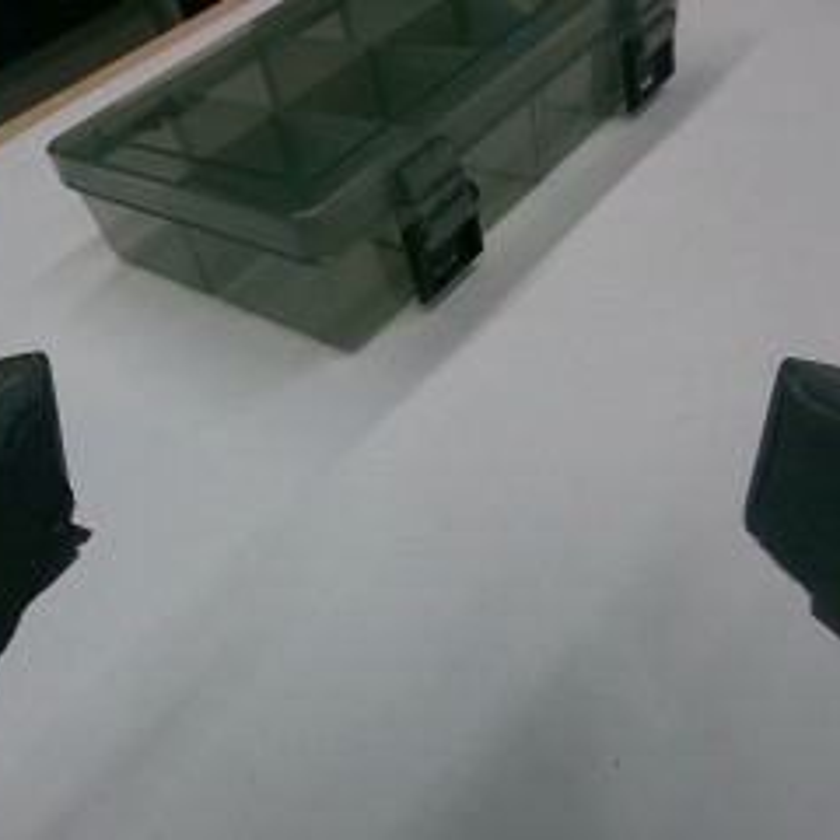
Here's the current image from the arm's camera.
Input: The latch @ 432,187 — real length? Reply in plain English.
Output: Measured along its longest side, the latch @ 432,187 is about 4.0 cm.
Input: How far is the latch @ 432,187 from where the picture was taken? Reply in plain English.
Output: From the viewpoint of this photo, the latch @ 432,187 is 20.0 cm away.
